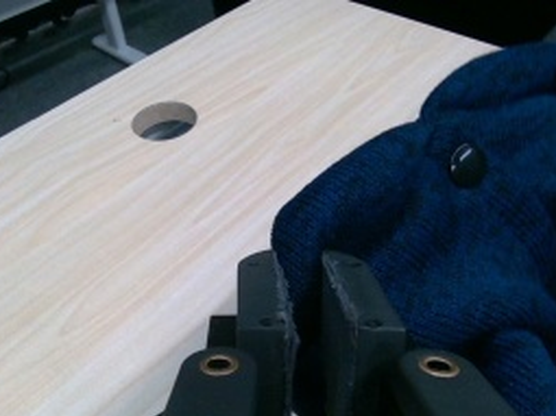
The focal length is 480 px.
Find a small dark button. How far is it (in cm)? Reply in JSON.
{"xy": [465, 162], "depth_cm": 11.6}
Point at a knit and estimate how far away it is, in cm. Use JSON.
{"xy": [308, 255], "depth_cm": 9.5}
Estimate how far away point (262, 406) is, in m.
0.080
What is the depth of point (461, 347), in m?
0.096
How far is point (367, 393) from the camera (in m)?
0.075
